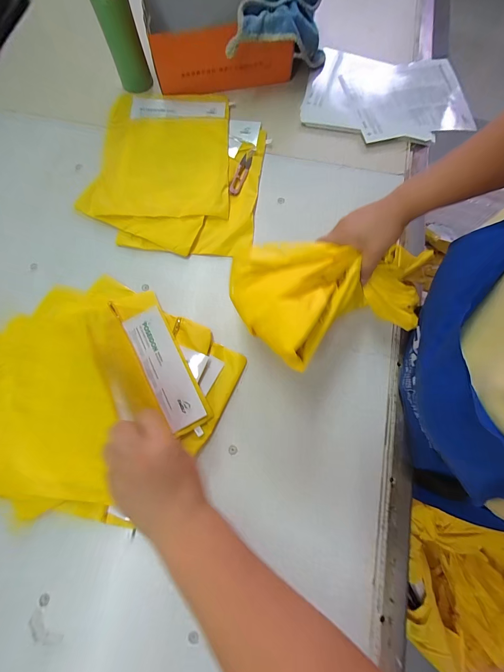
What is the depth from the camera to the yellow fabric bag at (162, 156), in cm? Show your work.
Edge pixels: (76, 201), (228, 201)
Actual size across the line of sight ≈ 32.0 cm
Size in pixels = 228 - 76 = 152 px
Focal length ≈ 280 px
Distance = focal length * actual size / size in pixels = 280 * 32.0 / 152 = 58.9 cm
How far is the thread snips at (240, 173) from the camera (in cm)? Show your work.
Edge pixels: (253, 145), (231, 196)
Actual size across the line of sight ≈ 11.4 cm
Size in pixels = sqrt((253 - 231)^2 + (196 - 145)^2) = 56 px
Distance = focal length * actual size / size in pixels = 280 * 11.4 / 56 = 57.0 cm
